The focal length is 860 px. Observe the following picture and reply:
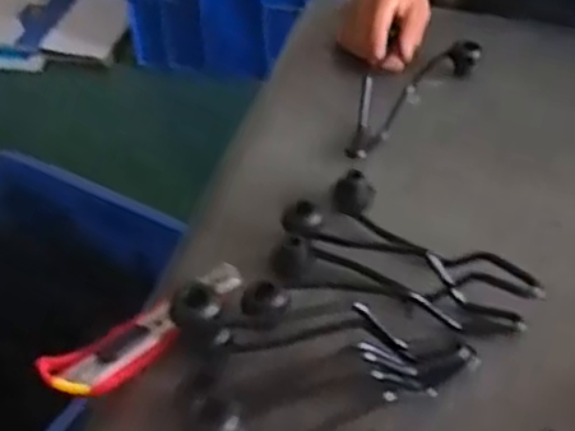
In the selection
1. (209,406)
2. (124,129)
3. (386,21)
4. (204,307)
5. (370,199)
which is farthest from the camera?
(124,129)

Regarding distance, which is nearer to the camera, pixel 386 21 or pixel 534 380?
pixel 534 380

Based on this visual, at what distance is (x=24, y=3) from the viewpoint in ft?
7.43

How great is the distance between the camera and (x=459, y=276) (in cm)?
62.5

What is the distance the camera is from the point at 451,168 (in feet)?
2.44

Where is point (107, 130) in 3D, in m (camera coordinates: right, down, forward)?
(-0.486, -0.230, 2.348)

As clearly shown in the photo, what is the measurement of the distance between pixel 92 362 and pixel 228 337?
9.5 centimetres

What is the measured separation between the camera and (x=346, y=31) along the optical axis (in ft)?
2.77

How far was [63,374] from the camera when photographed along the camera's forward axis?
1.923 feet

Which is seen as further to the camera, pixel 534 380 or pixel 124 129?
pixel 124 129

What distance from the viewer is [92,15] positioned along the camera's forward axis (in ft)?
7.24

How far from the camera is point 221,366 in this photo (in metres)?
0.57

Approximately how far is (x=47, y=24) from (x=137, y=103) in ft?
1.03

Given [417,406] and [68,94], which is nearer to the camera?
[417,406]

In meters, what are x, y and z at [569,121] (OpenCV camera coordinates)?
(0.266, -0.088, 0.799)

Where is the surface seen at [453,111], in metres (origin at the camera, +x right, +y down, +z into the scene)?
(0.157, -0.098, 0.803)

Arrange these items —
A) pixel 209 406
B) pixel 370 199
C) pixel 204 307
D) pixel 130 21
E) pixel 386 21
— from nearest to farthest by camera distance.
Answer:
pixel 209 406 → pixel 204 307 → pixel 370 199 → pixel 386 21 → pixel 130 21

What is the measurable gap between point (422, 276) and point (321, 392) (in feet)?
0.46

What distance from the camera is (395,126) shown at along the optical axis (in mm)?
777

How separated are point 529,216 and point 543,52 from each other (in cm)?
25.0

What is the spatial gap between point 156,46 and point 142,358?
5.396 ft

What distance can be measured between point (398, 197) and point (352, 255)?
85mm

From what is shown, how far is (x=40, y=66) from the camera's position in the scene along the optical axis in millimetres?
2192
